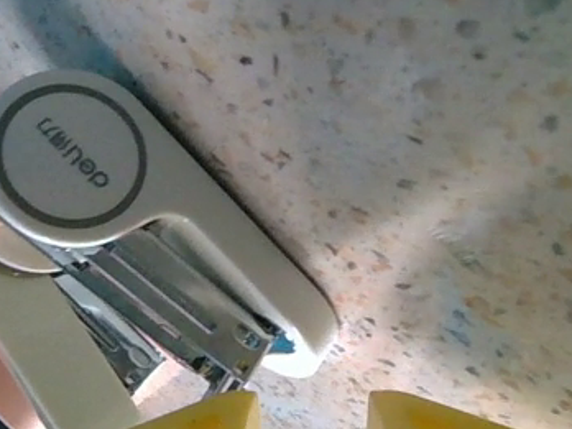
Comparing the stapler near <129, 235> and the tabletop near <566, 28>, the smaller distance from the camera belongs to the tabletop.
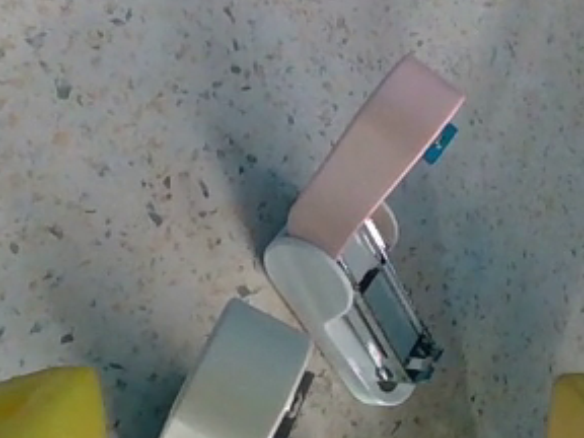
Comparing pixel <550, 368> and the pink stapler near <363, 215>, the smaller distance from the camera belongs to the pink stapler near <363, 215>.
